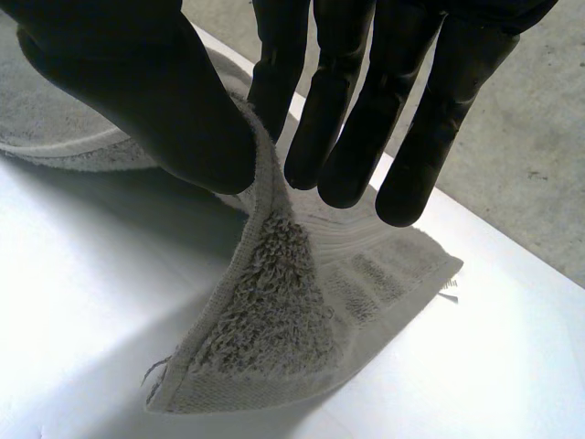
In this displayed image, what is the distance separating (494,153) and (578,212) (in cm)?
15.5

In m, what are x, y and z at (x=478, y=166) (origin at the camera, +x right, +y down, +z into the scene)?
(0.326, -0.085, 0.617)

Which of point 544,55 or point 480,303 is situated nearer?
point 480,303

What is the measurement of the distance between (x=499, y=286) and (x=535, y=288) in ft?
0.304

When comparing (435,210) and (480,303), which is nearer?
(480,303)

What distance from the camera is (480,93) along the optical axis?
58.6 cm

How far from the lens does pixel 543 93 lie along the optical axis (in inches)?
21.40

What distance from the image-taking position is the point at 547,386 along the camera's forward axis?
32.6 centimetres

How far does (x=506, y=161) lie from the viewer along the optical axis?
59.4 cm

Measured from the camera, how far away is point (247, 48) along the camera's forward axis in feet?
2.513

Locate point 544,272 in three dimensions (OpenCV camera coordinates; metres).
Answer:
(0.398, 0.087, 0.556)

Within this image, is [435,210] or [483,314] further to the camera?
[435,210]

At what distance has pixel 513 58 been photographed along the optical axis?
54.9cm

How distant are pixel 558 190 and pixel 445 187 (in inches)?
6.61

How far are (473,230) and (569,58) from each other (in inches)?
11.05

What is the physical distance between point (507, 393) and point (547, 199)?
1.348ft

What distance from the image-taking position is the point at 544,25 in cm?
52.1

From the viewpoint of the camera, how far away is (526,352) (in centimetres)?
35.0

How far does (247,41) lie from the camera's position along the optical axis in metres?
0.762

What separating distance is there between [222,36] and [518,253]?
0.717 metres

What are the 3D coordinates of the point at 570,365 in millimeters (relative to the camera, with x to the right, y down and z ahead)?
(292, 154, 370)
